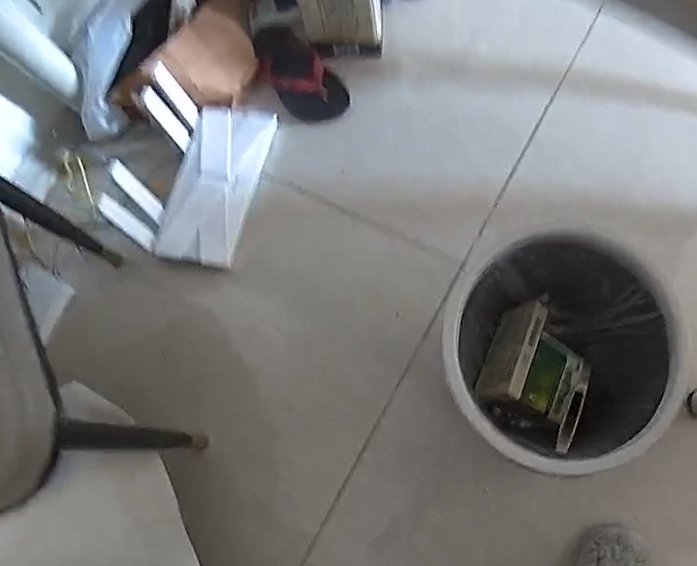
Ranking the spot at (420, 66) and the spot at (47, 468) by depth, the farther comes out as the spot at (420, 66).
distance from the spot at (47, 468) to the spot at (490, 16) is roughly 38 inches
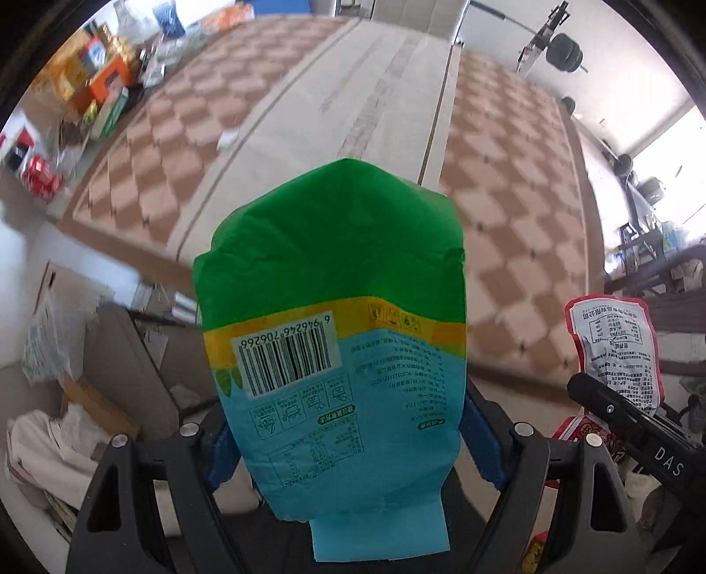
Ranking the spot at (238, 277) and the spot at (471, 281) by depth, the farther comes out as the spot at (471, 281).
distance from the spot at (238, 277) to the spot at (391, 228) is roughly 2 inches
